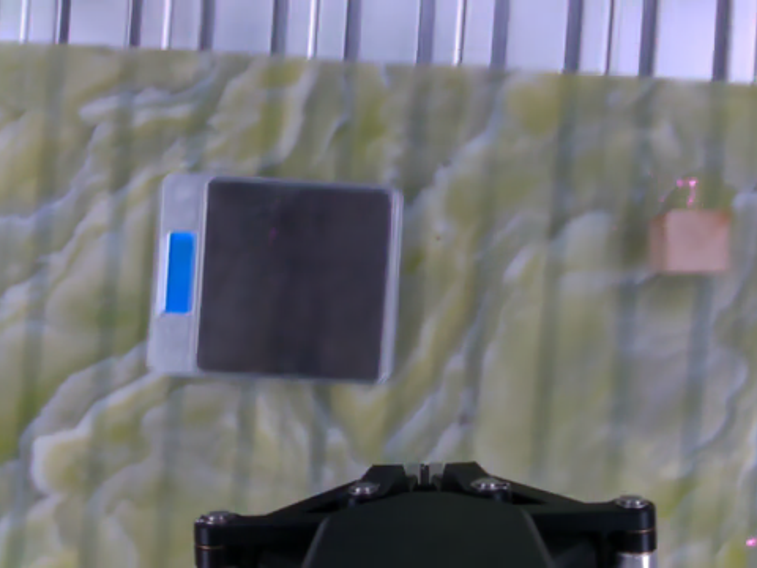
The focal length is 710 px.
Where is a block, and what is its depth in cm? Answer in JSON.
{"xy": [688, 234], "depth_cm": 35.7}
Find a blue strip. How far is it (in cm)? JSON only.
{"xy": [180, 239], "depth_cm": 37.9}
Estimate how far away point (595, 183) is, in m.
0.388
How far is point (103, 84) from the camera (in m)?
0.392
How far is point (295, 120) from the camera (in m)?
0.390
